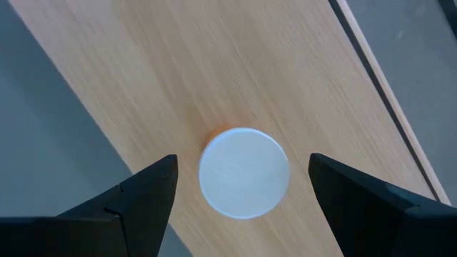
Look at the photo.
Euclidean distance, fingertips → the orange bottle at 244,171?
~0.4cm

